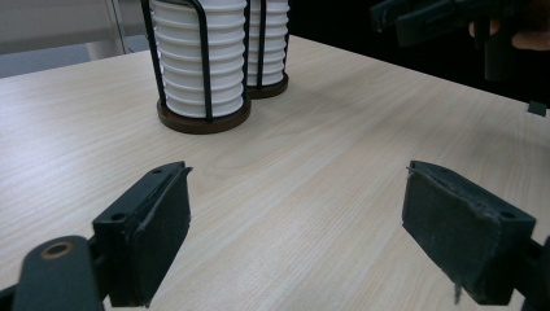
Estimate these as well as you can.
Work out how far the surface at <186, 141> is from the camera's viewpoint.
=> Around 28.2 centimeters.
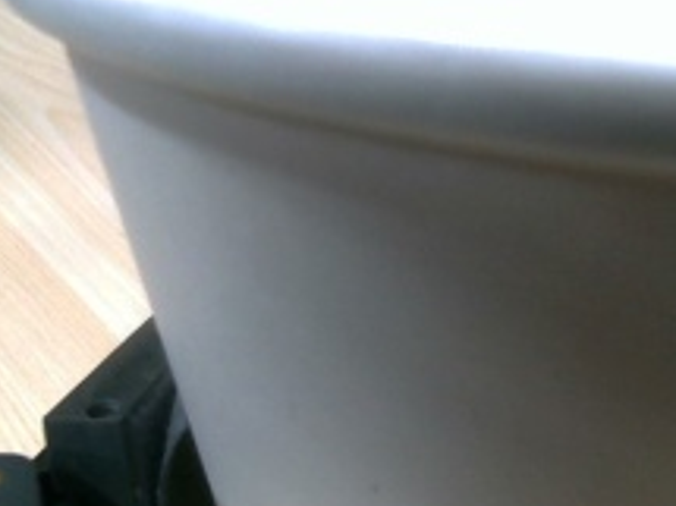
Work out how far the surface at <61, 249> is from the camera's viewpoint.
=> Around 26.6 centimeters.
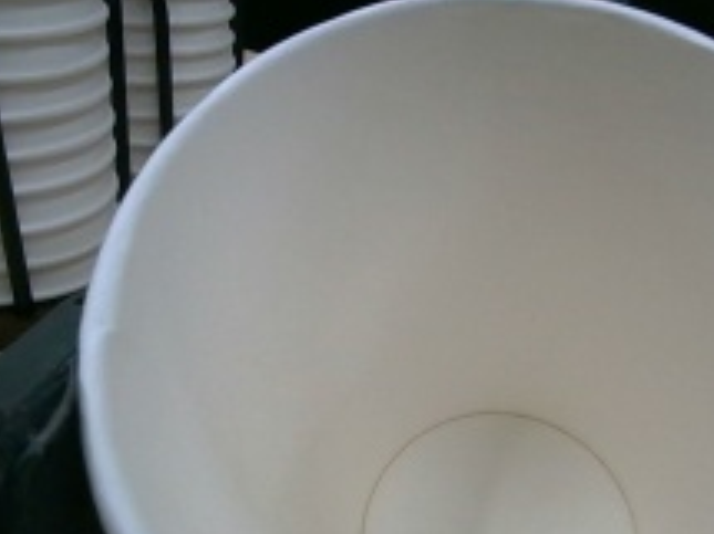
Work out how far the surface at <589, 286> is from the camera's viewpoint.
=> Around 10.0 centimeters.
